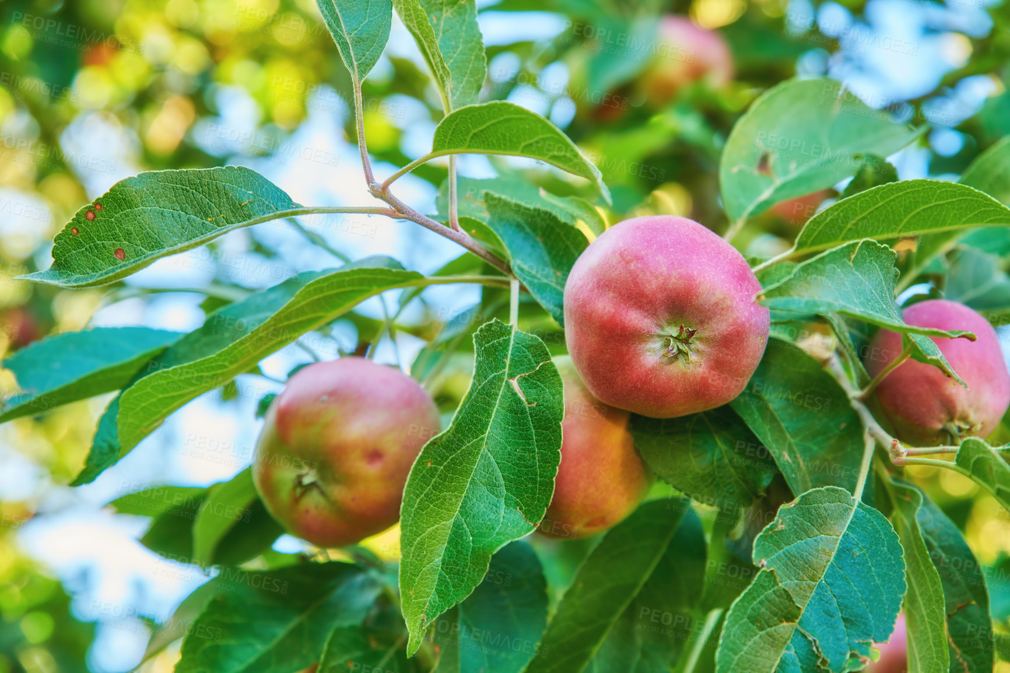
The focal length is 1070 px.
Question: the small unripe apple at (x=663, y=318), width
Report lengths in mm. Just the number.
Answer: 63

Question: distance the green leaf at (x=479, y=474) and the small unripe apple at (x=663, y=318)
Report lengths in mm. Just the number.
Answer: 72

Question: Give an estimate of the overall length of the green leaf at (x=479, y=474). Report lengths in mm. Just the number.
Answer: 100

